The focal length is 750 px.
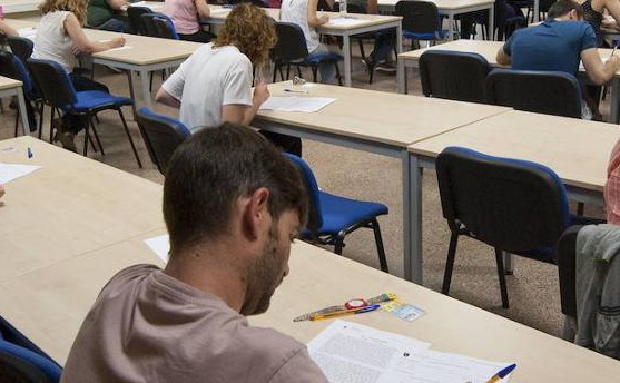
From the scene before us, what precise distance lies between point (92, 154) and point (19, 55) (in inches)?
42.3

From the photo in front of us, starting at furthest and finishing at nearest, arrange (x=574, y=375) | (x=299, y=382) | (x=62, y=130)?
(x=62, y=130) > (x=574, y=375) > (x=299, y=382)

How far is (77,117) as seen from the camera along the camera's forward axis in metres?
5.37

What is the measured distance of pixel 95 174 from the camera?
2.84 meters

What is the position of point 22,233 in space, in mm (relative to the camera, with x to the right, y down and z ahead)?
(-857, 121, 2328)

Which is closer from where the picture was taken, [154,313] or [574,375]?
[154,313]

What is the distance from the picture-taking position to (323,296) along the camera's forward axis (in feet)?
5.84

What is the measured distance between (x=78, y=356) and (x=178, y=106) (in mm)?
2594

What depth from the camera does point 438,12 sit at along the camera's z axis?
24.1 ft

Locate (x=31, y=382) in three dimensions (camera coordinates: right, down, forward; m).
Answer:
(-0.49, 0.34, 1.39)

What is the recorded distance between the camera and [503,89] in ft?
12.7

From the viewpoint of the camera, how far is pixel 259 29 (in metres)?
3.38

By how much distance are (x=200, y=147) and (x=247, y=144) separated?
0.07 m

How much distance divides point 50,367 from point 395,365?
2.08 ft

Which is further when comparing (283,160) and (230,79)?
(230,79)

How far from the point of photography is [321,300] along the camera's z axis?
1.76 meters

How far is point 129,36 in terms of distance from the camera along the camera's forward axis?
6.46 meters

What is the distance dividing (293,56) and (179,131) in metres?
3.81

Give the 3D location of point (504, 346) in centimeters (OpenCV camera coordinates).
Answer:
(40, 32, 153)

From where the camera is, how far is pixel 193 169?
1111 mm

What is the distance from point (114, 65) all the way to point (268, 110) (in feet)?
7.80

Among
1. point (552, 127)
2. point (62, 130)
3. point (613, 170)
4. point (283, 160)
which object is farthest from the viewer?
point (62, 130)

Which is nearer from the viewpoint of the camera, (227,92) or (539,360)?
(539,360)
